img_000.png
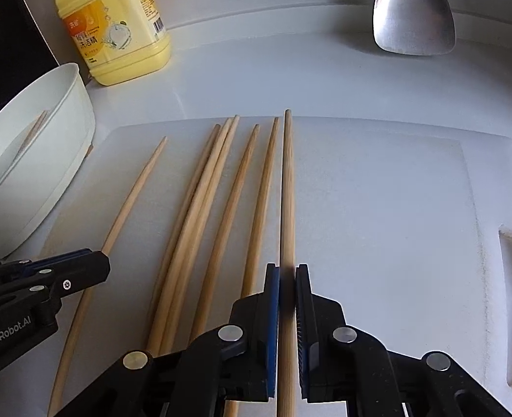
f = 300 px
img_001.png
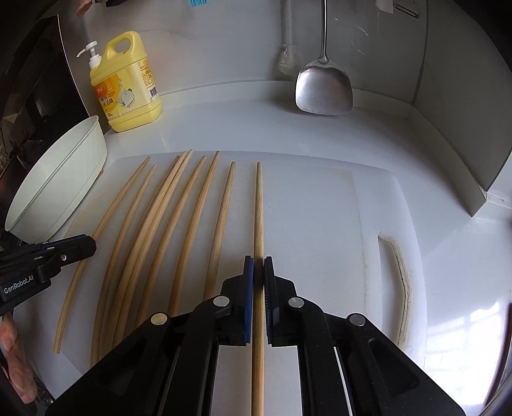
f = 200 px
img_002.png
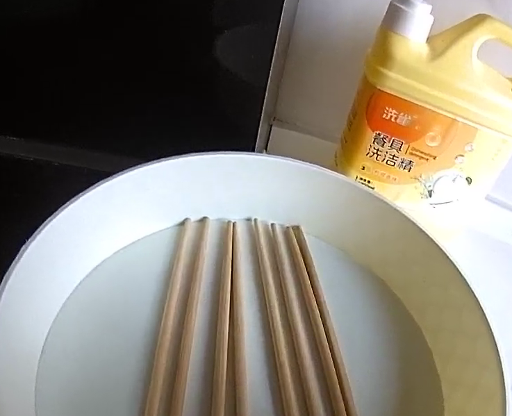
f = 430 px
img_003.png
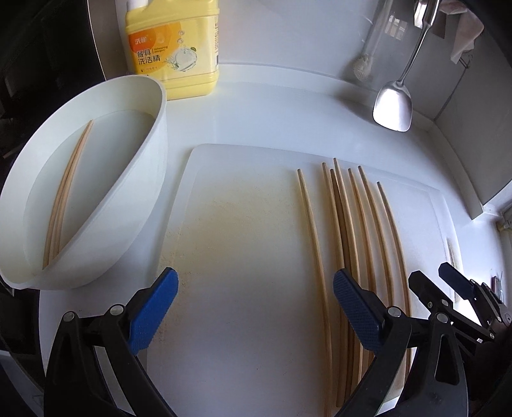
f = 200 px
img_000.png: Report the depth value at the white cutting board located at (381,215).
Roughly 0.167m
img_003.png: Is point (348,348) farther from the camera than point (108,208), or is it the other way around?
Point (348,348)
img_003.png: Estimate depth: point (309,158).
Roughly 0.209m
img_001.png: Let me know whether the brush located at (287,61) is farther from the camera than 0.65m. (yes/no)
No
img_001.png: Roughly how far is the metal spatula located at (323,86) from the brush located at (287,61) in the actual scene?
Roughly 0.093m
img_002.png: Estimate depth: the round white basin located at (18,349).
Roughly 0.195m
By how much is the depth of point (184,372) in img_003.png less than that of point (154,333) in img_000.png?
0.046m
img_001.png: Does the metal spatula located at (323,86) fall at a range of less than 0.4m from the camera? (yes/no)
Yes
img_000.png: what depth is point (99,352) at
Roughly 0.154m
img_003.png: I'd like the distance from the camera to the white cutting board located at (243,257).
Roughly 0.153m
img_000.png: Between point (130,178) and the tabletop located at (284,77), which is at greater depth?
The tabletop located at (284,77)
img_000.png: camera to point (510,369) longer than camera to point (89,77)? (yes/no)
No
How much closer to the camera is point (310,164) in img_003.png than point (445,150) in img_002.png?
0.101m
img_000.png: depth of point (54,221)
Roughly 0.253m
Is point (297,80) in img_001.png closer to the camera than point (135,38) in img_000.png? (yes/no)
Yes
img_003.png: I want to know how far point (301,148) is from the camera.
Roughly 0.229m
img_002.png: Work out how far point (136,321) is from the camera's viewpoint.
Roughly 0.252m
